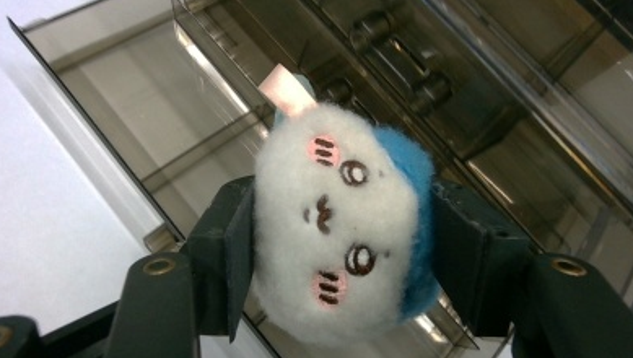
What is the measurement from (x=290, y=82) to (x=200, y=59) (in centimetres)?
11.1

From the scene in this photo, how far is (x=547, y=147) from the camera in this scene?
0.09 m

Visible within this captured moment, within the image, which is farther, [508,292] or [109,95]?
[109,95]

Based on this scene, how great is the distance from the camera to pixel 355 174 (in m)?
0.07

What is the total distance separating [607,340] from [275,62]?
0.18 metres

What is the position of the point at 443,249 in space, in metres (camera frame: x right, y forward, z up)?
(0.028, 0.078, -0.016)

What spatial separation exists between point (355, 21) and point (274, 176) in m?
0.06

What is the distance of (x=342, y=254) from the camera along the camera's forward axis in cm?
7.1

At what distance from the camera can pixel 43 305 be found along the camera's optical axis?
5.17 inches

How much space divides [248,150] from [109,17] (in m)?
0.10

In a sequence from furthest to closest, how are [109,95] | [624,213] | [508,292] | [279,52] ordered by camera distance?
[279,52]
[109,95]
[624,213]
[508,292]

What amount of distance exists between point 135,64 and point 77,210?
0.07m

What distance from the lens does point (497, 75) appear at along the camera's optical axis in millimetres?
90

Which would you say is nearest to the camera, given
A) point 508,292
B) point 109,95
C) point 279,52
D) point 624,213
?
point 508,292

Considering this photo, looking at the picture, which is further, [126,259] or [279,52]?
[279,52]

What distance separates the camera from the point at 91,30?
170 mm

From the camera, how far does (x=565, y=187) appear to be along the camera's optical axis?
0.10 m

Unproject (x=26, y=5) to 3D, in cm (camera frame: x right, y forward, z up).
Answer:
(-14.0, 16.8, 8.4)

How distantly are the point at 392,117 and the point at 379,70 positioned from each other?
0.02 metres

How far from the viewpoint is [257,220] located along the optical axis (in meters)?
0.08

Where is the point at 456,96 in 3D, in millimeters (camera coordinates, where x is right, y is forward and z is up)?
(40, 103, 24)

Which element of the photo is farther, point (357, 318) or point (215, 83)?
point (215, 83)

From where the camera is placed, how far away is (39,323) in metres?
0.13
